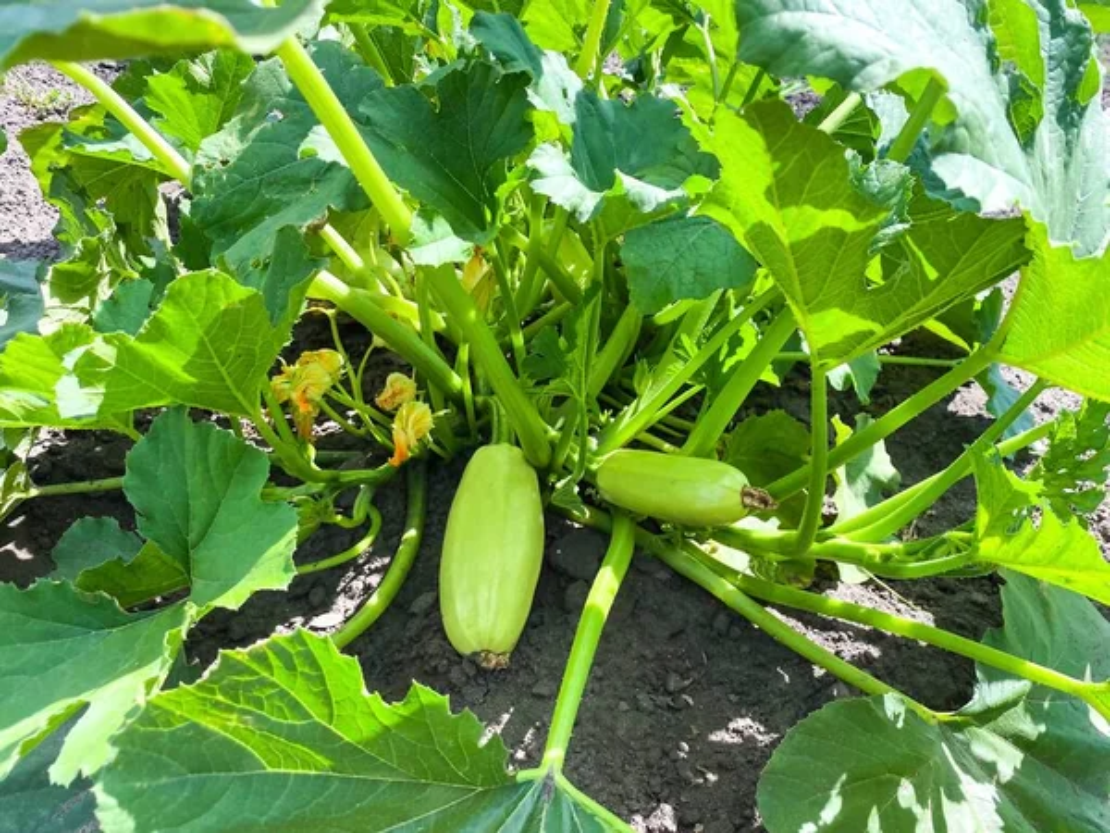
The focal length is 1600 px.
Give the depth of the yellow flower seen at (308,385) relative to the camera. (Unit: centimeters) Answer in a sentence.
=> From the lens, the yellow flower seen at (308,385) is about 137.5 cm away.
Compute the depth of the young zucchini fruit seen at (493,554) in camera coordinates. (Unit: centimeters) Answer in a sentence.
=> In this image, the depth of the young zucchini fruit seen at (493,554) is roughly 128.8 cm.
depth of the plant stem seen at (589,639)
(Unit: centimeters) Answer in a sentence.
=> The camera is separated from the plant stem seen at (589,639) by 119.8 cm.
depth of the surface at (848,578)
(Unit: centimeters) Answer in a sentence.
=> The surface at (848,578) has a depth from the camera of 137.7 cm.
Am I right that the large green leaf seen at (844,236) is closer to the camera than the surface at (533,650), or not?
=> Yep
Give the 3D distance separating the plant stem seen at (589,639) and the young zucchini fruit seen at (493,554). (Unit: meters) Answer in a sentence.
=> Measured in 3D, the distance from the plant stem seen at (589,639) to the young zucchini fruit seen at (493,554) is 0.130 m.
